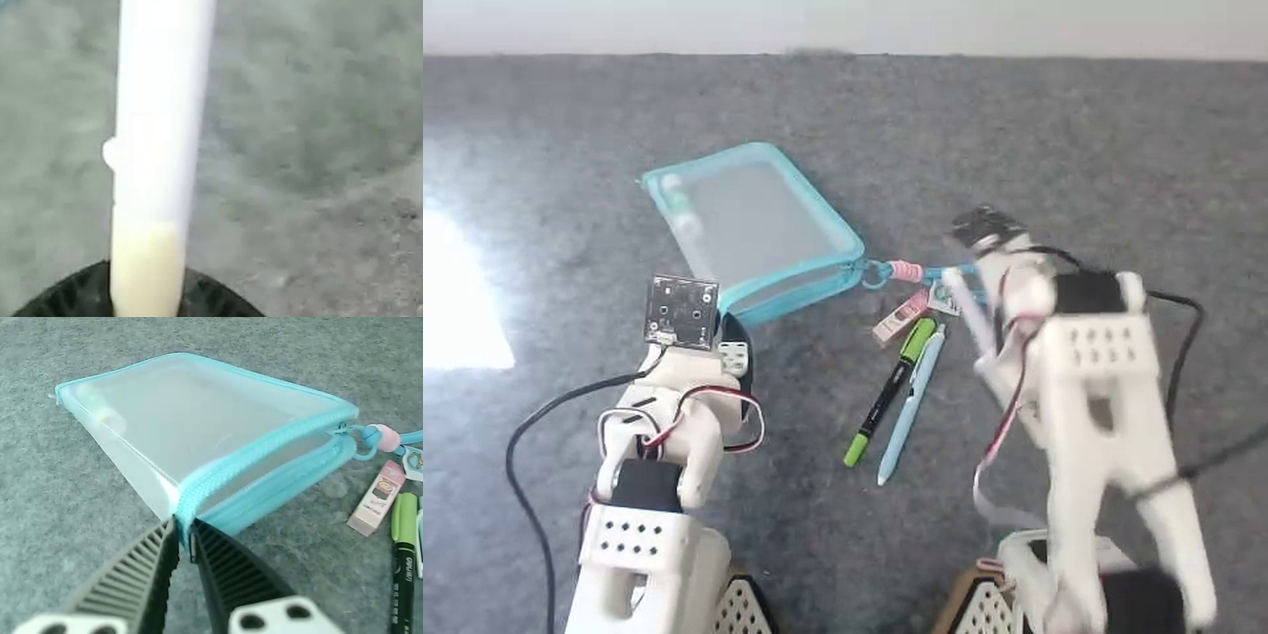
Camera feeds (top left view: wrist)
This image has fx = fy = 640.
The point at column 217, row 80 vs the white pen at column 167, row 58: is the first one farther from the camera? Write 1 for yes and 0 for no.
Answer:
1
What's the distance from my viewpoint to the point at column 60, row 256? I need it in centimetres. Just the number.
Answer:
20.0
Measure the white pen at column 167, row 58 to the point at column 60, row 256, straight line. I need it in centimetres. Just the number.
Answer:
12.2
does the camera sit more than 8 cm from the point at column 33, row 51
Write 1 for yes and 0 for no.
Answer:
1
